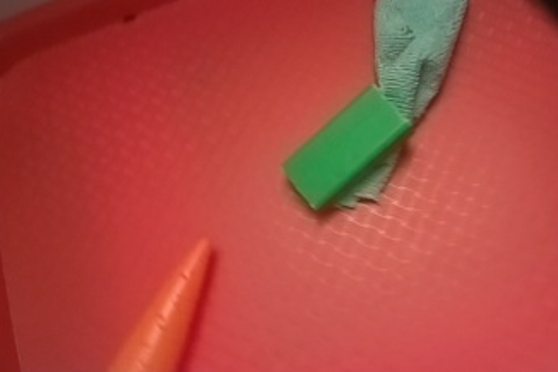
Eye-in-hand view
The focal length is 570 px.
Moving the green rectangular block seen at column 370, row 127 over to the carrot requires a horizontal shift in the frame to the left.
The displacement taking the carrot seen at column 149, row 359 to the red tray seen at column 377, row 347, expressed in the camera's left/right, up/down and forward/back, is 10.6 centimeters to the right, 0.4 centimeters up and 1.1 centimeters forward.
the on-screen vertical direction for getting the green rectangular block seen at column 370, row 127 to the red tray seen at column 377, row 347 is down
